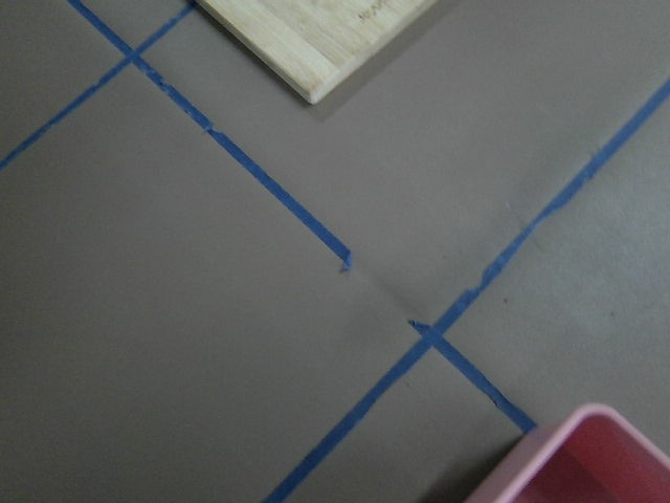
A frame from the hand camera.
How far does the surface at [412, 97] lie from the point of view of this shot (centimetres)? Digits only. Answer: 42.9
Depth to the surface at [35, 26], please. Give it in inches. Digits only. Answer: 20.3
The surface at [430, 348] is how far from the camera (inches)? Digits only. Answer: 14.1
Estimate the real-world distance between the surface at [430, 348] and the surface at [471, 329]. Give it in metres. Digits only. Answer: 0.033
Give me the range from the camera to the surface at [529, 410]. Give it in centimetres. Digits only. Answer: 33.6
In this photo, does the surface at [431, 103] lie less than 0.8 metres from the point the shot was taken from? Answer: yes
